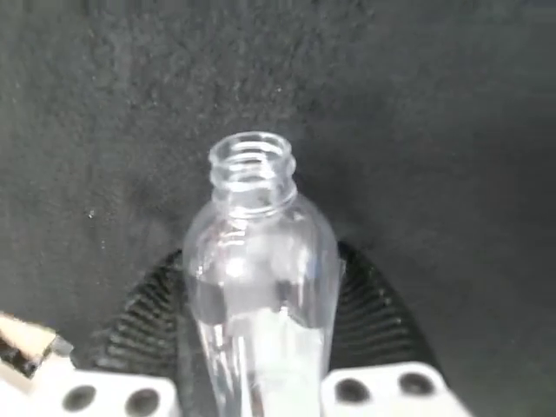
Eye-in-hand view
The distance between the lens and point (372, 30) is 3.9 in.
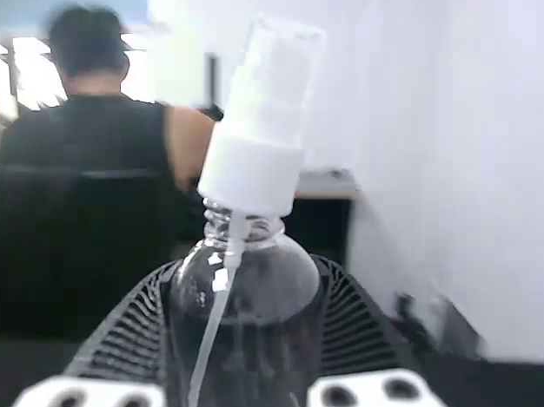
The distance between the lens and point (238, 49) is 71.1 in.
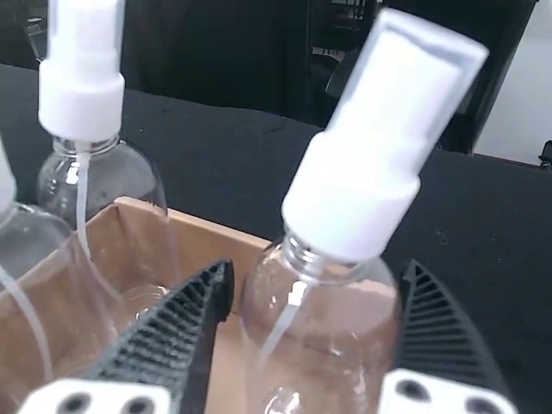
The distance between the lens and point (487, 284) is 8.0 in.
